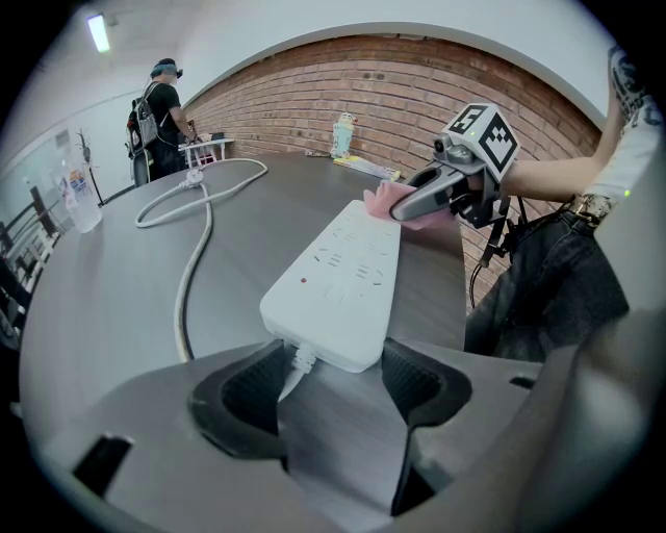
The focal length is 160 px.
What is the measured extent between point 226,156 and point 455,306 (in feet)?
7.98

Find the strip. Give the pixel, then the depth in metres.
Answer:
(338,276), 0.122 metres

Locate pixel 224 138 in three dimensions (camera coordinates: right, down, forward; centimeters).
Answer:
(-130.5, -150.4, 135.1)

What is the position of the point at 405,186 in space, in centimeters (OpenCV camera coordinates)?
(9.6, -10.3, 18.6)

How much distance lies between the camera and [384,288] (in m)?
0.12

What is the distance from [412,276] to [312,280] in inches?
5.19

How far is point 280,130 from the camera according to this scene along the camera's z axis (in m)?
0.92

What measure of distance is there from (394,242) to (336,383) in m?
0.15

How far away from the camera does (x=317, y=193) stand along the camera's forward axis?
1.042ft

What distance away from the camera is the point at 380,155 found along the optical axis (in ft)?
2.23

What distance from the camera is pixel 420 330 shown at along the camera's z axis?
0.428 ft

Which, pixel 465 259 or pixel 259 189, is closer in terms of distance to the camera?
pixel 259 189

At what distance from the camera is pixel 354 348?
0.09 meters

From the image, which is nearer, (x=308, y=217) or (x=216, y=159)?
(x=308, y=217)

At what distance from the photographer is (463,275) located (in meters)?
0.21

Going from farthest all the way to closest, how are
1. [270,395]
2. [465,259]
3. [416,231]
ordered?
[465,259] → [416,231] → [270,395]

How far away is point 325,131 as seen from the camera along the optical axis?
0.76 metres

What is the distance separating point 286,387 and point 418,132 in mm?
895
